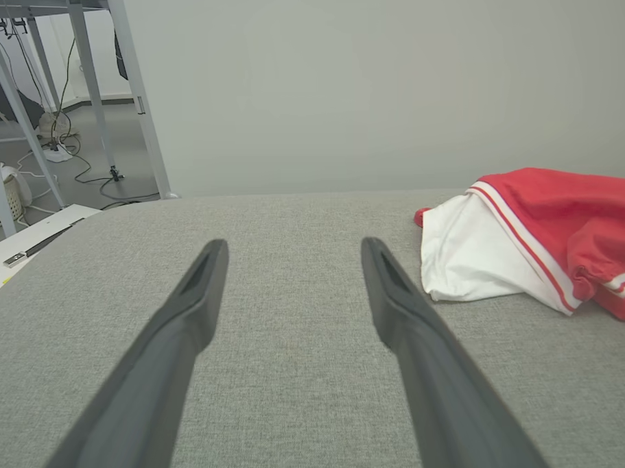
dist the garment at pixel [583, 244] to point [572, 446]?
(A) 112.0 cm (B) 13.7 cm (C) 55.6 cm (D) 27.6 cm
B
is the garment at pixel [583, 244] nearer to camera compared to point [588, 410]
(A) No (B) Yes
A
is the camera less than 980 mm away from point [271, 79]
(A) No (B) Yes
B
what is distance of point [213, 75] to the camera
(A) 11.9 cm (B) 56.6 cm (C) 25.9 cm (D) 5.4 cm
B
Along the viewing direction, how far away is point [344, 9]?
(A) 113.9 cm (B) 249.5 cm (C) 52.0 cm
C
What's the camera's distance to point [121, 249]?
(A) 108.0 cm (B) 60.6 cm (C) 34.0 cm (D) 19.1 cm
C
